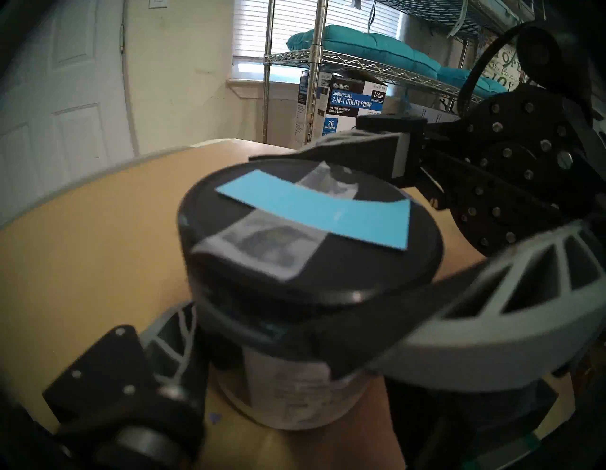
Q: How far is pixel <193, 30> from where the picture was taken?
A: About 27.8 inches from the camera.
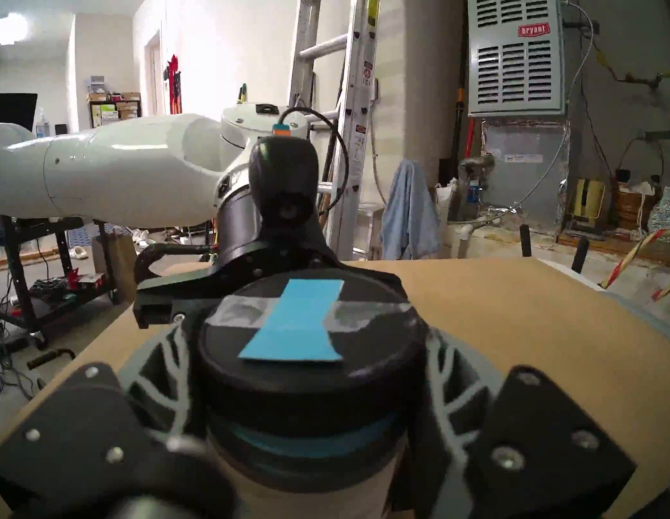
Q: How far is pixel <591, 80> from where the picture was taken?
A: About 51.8 inches from the camera.
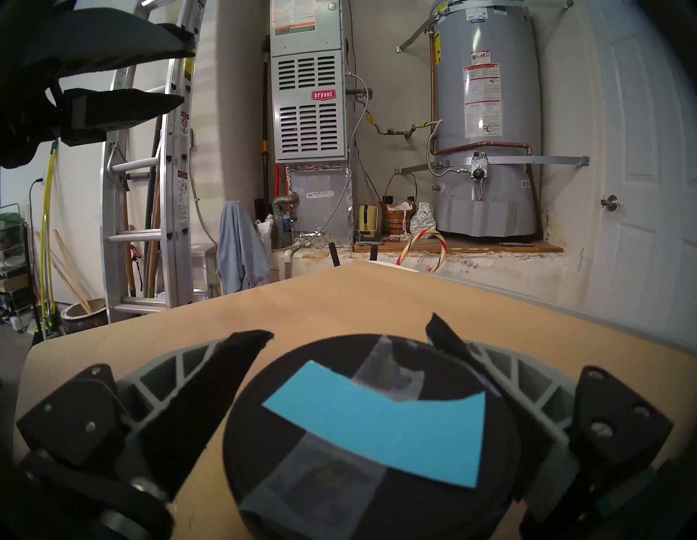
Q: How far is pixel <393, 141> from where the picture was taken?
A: About 73.6 inches from the camera.
